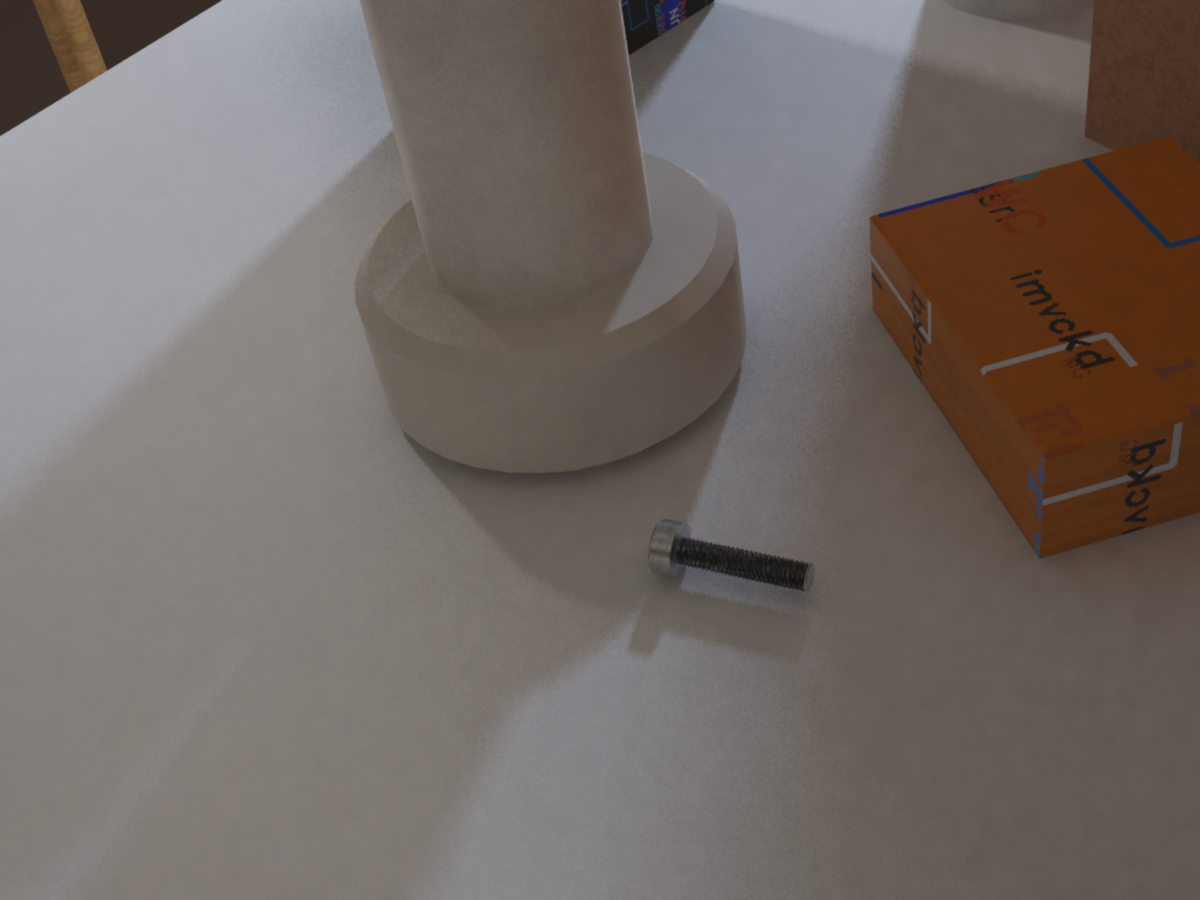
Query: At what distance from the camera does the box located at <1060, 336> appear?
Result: Roughly 31.8 cm
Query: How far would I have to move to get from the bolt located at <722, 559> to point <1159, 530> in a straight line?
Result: Roughly 8.7 cm
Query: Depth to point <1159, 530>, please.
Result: Roughly 31.4 cm
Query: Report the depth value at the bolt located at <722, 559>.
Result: Roughly 31.4 cm
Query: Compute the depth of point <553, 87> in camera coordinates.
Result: Roughly 30.7 cm
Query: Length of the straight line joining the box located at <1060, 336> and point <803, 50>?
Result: Roughly 18.8 cm
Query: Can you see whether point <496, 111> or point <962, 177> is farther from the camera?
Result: Point <962, 177>
